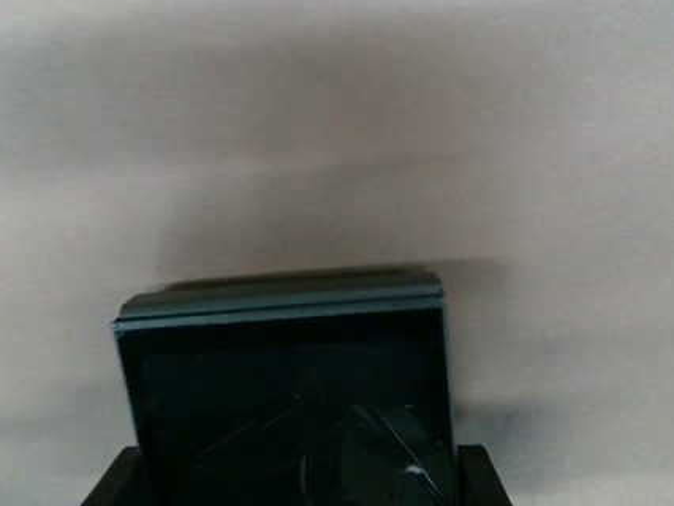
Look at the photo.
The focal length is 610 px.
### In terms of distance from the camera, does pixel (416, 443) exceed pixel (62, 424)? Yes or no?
no

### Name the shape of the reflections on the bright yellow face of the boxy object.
The face is black, not yellow.

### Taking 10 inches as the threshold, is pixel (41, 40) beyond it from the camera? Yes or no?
no

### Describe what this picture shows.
A dark, boxy object with a glossy black face and a grey-blue rim sits at the bottom of the view against a plain, pale surface with soft shadows.

